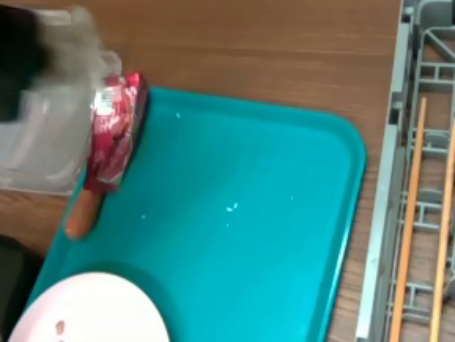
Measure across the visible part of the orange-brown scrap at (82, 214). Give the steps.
Physical span ≈ 5.6 cm
Edges: (71, 238), (95, 190)
Apparent span = √((95 − 71)² + (238 − 190)²) = 54 px
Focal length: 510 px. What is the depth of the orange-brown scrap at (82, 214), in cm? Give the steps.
Distance from the camera = focal length × physical span ÷ apparent span = 510 × 5.6 ÷ 54 = 52.9 cm
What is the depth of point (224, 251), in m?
0.500
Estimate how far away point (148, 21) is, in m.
0.663
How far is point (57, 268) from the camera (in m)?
0.546
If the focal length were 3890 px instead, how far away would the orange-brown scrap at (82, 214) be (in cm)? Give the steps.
Distance from the camera = focal length × physical span ÷ apparent span = 3890 × 5.6 ÷ 54 = 403.4 cm
